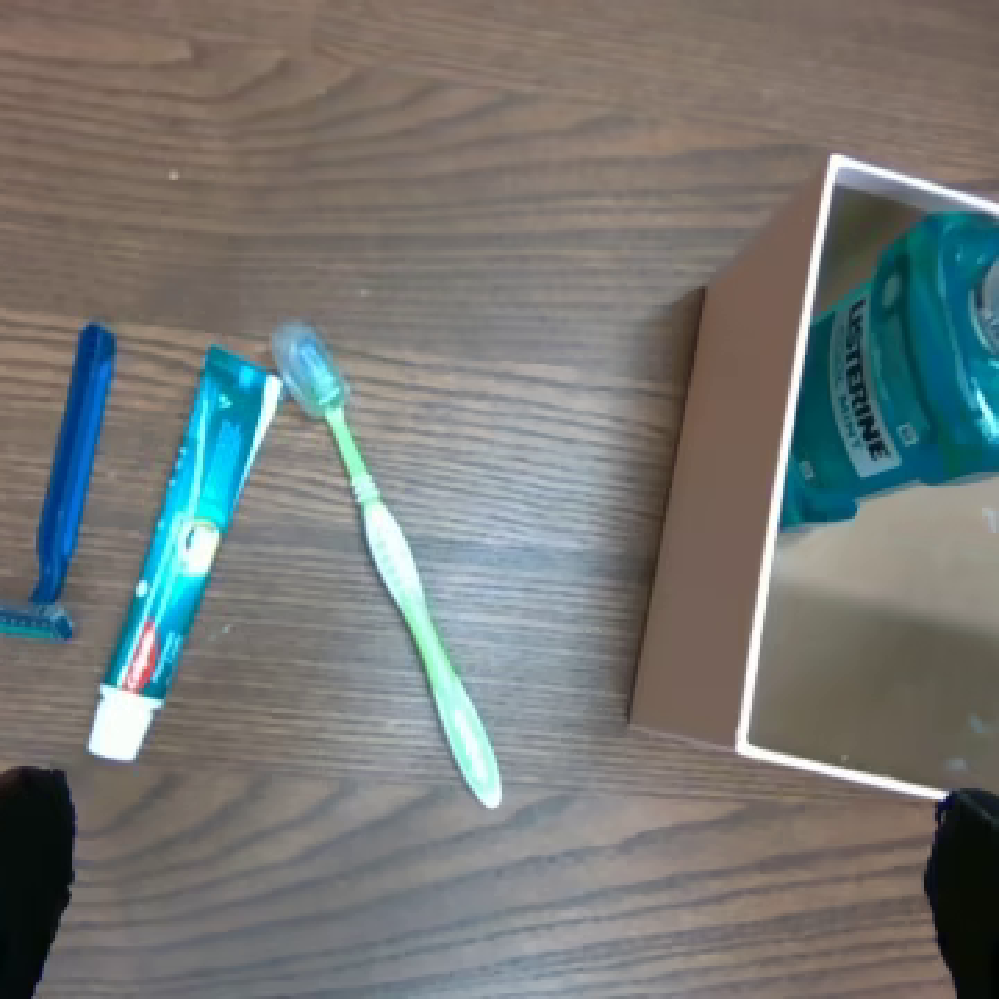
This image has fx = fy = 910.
- What side-to-side motion aligns the claw with the bottle? (Unit: mm) Tell me briefly.
- From here, 121 mm right.
- From where this photo was taken, how far away is the handle at (95, 348)? (Unit: mm) Tell me briefly.
- Around 324 mm.
- Do we move right or left to line up with the green toothbrush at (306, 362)? Tell me briefly.
- That's left.
- how far left or right do the fingers have to go to be in line with the handle at (95, 348)
(Unit: mm) Tell me briefly.
- Should be 144 mm left.
